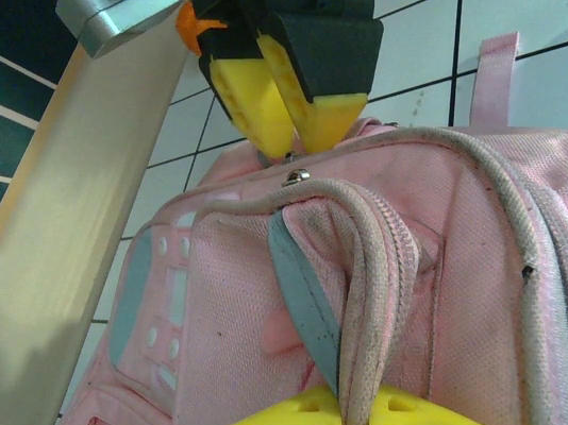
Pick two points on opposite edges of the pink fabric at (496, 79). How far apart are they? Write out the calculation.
True span ≈ 2.6 cm
Endpoints: (476, 77), (511, 81)
Span in pixels = √((511 − 476)² + (81 − 77)²) = 35 px
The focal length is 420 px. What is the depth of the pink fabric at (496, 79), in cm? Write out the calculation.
Distance from the camera = focal length × true span ÷ span in pixels = 420 × 2.6 ÷ 35 = 31.2 cm
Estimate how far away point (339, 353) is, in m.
0.088
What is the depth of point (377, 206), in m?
0.096
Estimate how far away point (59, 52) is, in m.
0.496
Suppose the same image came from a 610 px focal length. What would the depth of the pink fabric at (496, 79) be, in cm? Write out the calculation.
Distance from the camera = focal length × true span ÷ span in pixels = 610 × 2.6 ÷ 35 = 45.3 cm
